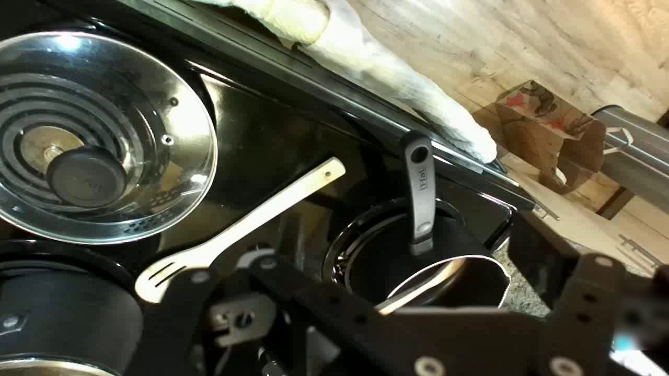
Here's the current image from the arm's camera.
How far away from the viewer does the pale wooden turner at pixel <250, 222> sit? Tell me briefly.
Somewhere near 0.455 m.
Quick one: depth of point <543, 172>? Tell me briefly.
Roughly 1.643 m.
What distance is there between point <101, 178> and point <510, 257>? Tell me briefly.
Roughly 0.299 m.
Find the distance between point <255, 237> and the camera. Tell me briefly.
Point <255, 237> sits about 0.493 m away.
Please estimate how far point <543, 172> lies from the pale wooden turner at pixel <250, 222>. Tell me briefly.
approx 1.549 m
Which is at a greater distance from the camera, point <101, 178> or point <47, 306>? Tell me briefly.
point <47, 306>
